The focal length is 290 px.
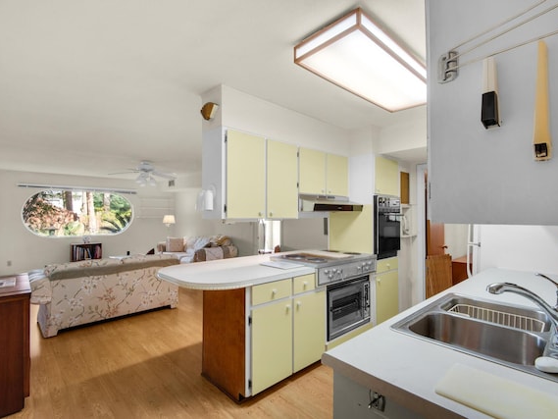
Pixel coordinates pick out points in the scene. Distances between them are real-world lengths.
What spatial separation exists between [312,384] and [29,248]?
7.46 m

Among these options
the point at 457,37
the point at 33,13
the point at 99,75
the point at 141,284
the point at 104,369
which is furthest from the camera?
the point at 141,284

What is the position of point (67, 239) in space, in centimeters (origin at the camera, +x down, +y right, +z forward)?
(75, -525, 707)

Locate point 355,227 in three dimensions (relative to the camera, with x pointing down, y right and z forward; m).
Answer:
(0.21, 0.90, 3.46)

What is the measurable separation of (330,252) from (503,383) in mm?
2632

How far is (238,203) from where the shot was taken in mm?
2374

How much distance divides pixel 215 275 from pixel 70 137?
3166 mm

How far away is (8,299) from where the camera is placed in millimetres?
1942

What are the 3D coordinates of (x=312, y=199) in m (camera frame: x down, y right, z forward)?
(-0.10, 0.35, 3.07)

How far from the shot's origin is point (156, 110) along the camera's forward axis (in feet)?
9.34

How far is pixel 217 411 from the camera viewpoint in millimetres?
2031

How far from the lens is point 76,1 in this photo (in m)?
1.38

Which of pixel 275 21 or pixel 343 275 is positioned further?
pixel 343 275

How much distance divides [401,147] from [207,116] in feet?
7.03

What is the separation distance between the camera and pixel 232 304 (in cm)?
218

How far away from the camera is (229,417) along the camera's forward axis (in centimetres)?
197

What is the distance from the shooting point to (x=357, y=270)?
2.94 meters

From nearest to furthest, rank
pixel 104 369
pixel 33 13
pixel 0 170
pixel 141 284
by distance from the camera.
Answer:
pixel 33 13 → pixel 104 369 → pixel 141 284 → pixel 0 170

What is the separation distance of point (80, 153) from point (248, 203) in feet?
12.7

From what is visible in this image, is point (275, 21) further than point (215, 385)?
No

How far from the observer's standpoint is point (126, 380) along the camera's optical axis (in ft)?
7.92

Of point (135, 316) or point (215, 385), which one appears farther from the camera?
point (135, 316)

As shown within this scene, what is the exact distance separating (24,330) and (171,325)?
181 cm
